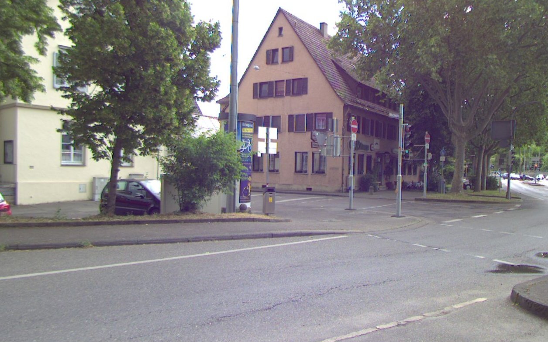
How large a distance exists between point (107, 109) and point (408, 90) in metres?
29.6

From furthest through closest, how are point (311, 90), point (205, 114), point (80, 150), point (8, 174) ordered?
point (205, 114), point (311, 90), point (80, 150), point (8, 174)

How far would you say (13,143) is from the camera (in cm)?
2096

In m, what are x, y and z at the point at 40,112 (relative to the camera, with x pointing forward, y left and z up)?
(21.69, 11.38, 2.73)

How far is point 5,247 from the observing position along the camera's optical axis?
773 centimetres

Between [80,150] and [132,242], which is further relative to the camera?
[80,150]

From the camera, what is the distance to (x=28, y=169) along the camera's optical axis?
2137cm

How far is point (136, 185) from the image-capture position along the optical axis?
17824 mm

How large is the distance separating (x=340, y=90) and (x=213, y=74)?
22838 mm

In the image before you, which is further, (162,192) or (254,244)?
(162,192)

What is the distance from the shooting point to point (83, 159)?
917 inches

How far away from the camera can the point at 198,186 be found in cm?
1208

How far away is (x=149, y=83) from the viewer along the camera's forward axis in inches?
392

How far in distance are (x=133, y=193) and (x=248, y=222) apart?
6657mm

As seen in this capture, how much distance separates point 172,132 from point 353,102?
23389mm

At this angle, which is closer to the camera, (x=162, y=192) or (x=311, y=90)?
(x=162, y=192)

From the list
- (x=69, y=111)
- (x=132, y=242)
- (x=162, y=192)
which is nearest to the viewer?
(x=132, y=242)

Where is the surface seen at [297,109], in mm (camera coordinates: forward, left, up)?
(34436, -1902, 4736)

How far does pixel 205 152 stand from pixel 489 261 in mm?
7505

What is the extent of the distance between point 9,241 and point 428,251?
25.3 ft

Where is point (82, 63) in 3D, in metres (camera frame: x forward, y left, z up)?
(10.28, 4.43, 2.39)

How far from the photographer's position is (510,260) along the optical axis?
7.63 m

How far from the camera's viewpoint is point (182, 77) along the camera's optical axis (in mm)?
11358
